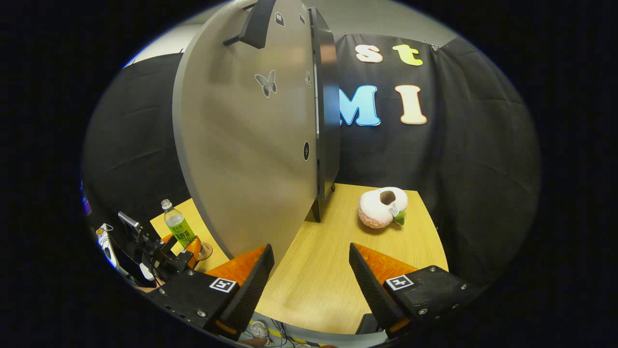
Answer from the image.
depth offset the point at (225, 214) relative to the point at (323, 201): -51 centimetres
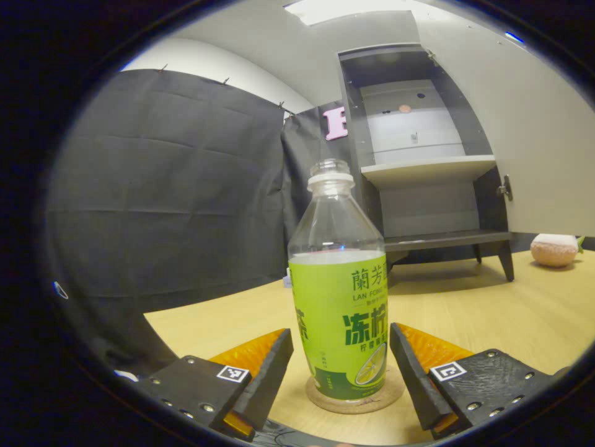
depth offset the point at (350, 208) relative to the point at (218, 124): -55 centimetres
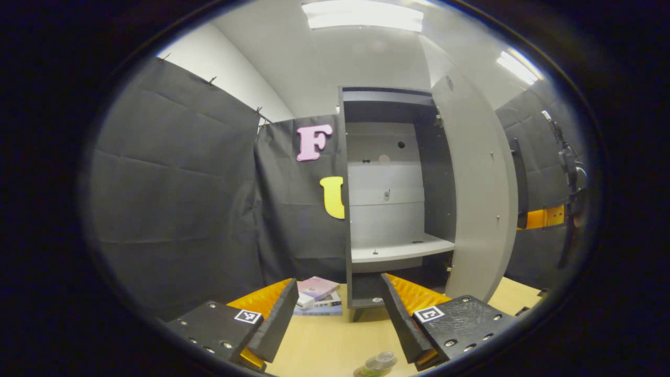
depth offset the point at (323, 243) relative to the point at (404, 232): 20 centimetres
